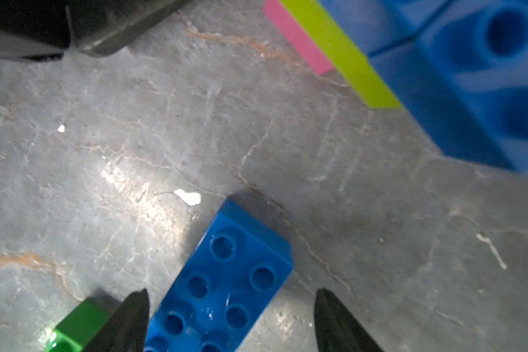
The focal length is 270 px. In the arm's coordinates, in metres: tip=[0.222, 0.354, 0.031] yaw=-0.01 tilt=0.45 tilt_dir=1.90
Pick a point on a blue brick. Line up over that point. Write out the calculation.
Blue brick: at (236, 270)
Spot straight below the gripper: (235, 305)
Error right in the picture ≈ 0.000 m
Error up in the picture ≈ 0.012 m
Picture right, in the arm's axes = (cos(yaw), sin(yaw)) = (cos(-0.01), sin(-0.01)) = (1.000, -0.010)
Picture up, in the arm's axes = (-sin(yaw), cos(yaw)) = (0.010, 1.000)
Move = error right × picture right + error up × picture up = 0.000 × (1.000, -0.010) + 0.012 × (0.010, 1.000) = (0.000, 0.012) m
Target = tip + move = (0.222, 0.354) + (0.000, 0.012) = (0.222, 0.366) m
Length of the move = √(0.000² + 0.012²) = 0.012 m
Lined up to begin with (within 0.02 m)? 0.012 < 0.02, so yes
